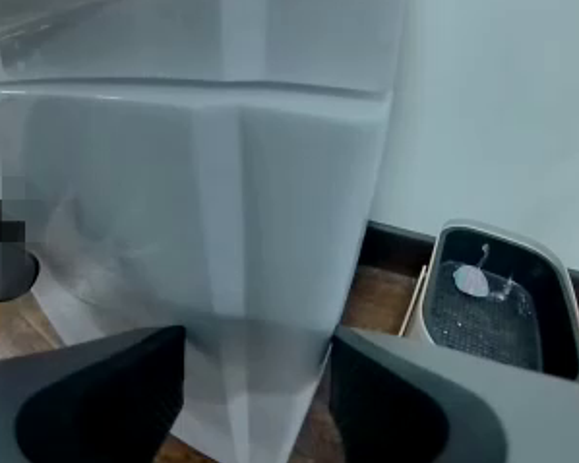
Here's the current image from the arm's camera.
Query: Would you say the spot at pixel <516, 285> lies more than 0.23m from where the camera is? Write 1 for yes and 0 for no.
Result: 1
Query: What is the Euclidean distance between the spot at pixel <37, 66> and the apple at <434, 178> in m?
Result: not in view
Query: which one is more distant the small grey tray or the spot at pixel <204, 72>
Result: small grey tray
